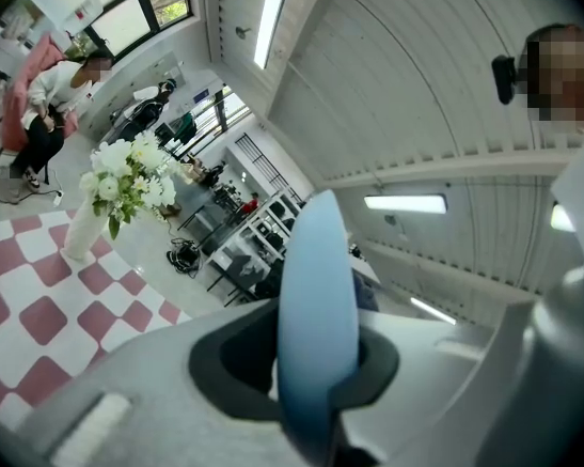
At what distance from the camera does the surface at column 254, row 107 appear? Approximately 2.81 metres
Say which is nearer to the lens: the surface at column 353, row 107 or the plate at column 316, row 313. The plate at column 316, row 313
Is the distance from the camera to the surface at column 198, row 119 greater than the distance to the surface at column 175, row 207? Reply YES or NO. YES
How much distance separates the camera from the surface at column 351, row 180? Approximately 2.62 metres
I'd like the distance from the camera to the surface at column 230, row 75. Approximately 2.48 metres
